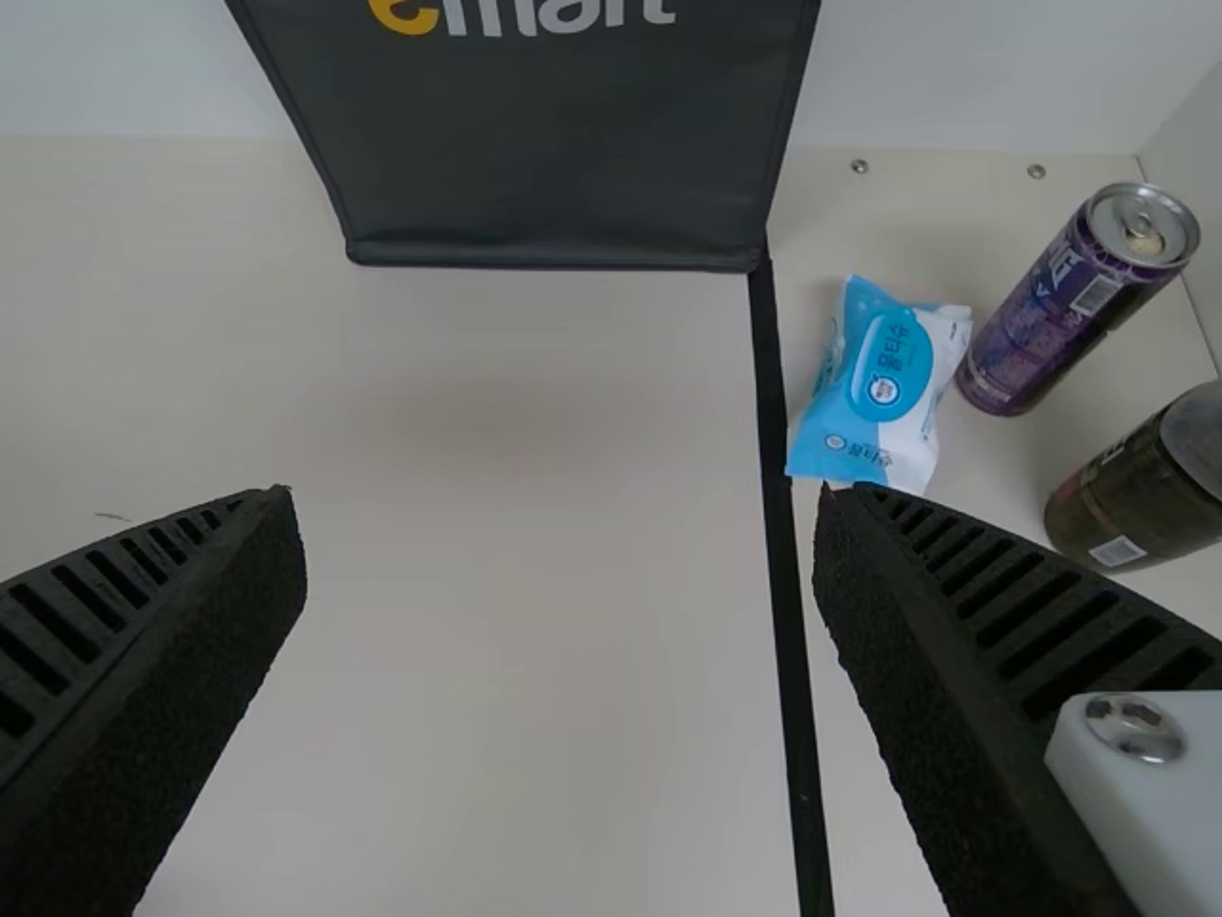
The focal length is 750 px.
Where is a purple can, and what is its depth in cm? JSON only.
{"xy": [1131, 239], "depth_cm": 37.0}
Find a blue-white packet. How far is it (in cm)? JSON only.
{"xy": [892, 354], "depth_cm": 45.0}
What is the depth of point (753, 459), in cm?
48.2
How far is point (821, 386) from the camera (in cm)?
47.7
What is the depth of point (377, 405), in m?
0.494
